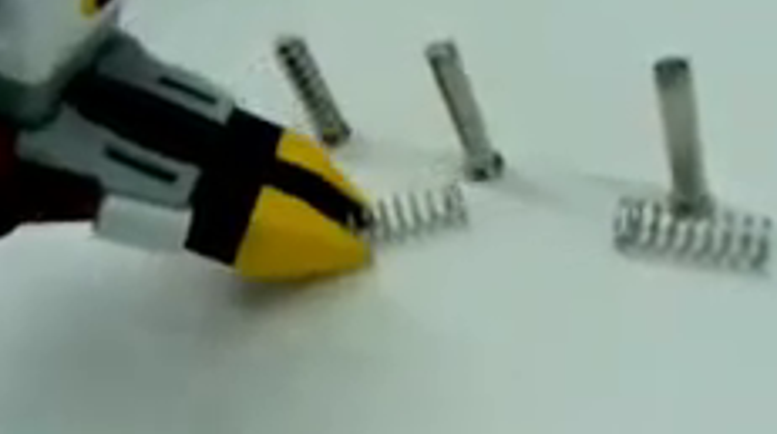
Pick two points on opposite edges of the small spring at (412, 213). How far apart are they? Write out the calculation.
Real size ≈ 4.2 cm
Edge pixels: (363, 224), (465, 202)
Size in the image = √((465 - 363)² + (224 - 202)²) = 104 px
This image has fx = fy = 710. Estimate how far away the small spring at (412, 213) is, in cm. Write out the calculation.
Distance = focal length · real size / size in the image = 710 · 4.2 / 104 = 28.7 cm
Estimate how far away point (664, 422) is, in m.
0.173
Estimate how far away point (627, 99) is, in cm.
28.4
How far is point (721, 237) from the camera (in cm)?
20.9
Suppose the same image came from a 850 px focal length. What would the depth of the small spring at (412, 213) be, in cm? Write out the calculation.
Distance = focal length · real size / size in the image = 850 · 4.2 / 104 = 34.3 cm
